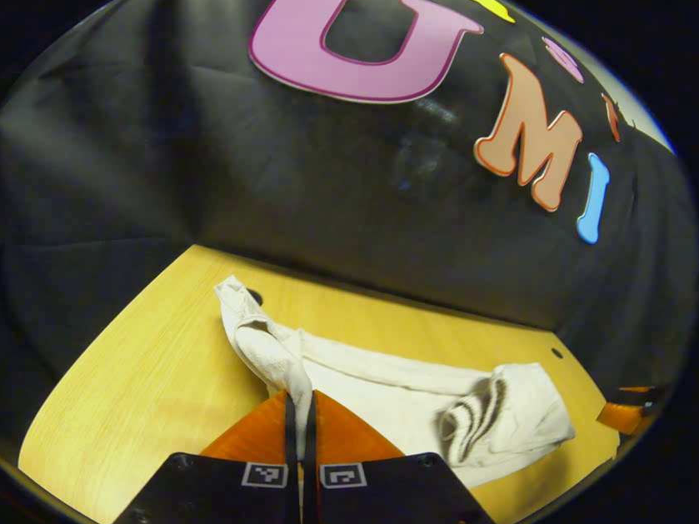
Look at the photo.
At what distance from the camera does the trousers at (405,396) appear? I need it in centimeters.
19.5

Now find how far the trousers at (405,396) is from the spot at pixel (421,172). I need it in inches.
9.7

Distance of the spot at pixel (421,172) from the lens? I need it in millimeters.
267

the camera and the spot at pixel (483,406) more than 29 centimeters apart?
no

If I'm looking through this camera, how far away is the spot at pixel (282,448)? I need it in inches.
2.8

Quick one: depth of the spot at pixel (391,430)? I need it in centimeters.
15.9

